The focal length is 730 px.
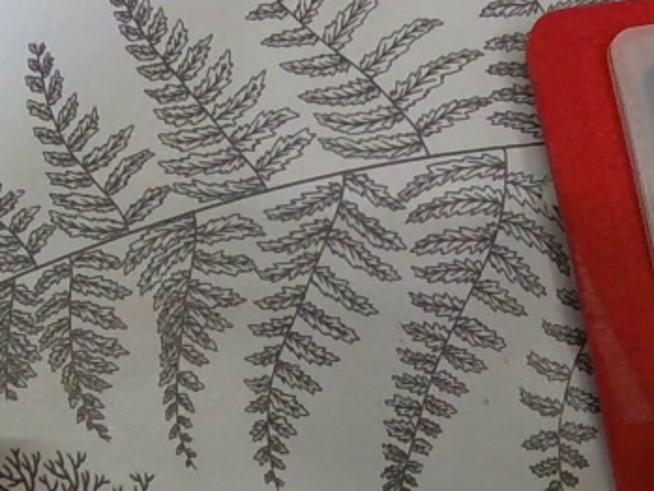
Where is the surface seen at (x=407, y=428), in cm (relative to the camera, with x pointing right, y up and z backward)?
(1.1, -2.6, -10.4)

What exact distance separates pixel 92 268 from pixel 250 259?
24mm

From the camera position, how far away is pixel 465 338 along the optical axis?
10.5 cm

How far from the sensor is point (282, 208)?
0.358ft

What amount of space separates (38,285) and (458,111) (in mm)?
68

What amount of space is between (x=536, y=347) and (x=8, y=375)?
76 millimetres

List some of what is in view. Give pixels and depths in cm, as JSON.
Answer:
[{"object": "holder", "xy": [602, 250], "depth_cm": 10.3}, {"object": "white table", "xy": [90, 42], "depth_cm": 11.5}]

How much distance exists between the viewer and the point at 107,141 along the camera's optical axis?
112mm

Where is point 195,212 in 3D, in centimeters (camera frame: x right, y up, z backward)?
(-2.0, 0.5, -11.0)

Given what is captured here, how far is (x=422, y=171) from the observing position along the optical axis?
0.109 metres

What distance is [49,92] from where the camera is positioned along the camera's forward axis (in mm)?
113

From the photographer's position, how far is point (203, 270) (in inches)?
4.26

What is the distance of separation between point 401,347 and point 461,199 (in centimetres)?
2.4

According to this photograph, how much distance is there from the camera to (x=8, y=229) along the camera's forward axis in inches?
4.33

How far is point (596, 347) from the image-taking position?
0.102m
